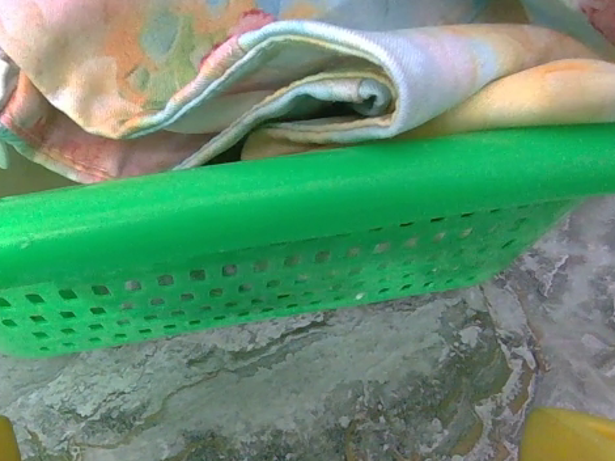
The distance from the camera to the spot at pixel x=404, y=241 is 12 centimeters.
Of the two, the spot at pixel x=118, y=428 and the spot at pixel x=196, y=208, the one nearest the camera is the spot at pixel x=196, y=208.
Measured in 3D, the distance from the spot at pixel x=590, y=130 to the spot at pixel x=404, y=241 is 4 centimeters.
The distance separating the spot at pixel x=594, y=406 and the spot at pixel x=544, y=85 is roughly 12 centimeters.
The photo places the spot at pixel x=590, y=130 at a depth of 9 centimeters.
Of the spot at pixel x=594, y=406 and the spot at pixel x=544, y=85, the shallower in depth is the spot at pixel x=544, y=85.
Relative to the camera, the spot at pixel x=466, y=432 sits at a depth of 15 centimeters.
